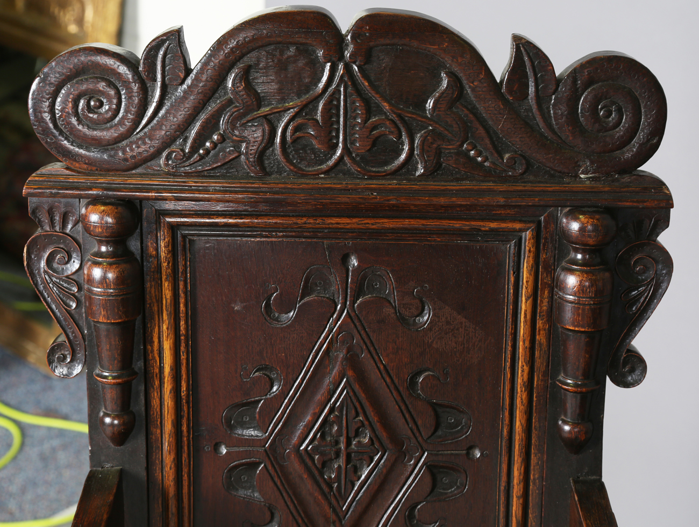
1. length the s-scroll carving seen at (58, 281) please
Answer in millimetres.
165 millimeters
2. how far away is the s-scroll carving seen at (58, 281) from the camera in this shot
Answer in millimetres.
1043 millimeters
